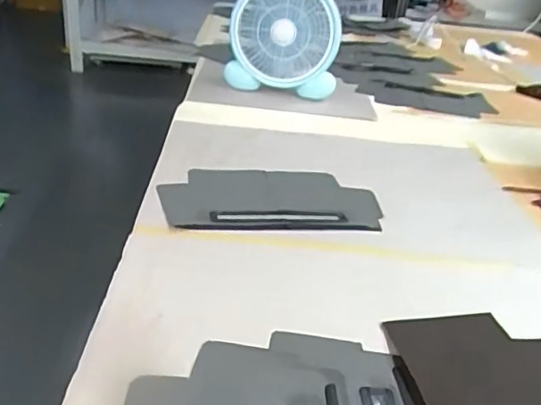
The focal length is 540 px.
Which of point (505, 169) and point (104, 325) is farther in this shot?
point (505, 169)

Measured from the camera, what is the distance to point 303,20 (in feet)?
3.289

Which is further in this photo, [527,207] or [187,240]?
[527,207]

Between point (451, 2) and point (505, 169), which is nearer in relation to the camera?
point (505, 169)

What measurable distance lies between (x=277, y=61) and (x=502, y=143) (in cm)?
44.2

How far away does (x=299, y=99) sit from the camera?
1.024 m

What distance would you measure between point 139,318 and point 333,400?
185 millimetres

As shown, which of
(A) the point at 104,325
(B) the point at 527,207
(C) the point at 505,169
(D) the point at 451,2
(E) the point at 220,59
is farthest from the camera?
(D) the point at 451,2

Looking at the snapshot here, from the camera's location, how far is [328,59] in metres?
0.966

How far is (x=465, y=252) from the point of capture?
648mm

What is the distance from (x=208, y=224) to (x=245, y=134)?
284mm

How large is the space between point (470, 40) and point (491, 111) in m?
0.546

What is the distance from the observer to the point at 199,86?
1102mm

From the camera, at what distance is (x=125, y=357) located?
453 millimetres

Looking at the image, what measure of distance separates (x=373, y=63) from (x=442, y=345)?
91.6 centimetres

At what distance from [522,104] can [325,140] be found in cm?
46.8

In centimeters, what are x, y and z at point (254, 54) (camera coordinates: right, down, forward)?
(-3.1, -29.2, 106.9)

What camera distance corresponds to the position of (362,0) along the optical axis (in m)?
2.318

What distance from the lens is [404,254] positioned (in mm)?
644

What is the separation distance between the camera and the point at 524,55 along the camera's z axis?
1461 millimetres

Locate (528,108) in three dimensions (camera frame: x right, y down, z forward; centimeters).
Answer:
(51.2, -18.7, 107.8)

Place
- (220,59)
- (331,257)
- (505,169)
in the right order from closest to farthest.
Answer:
(331,257) → (505,169) → (220,59)

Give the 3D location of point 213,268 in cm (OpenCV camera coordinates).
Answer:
(-5.9, 6.9, 56.7)
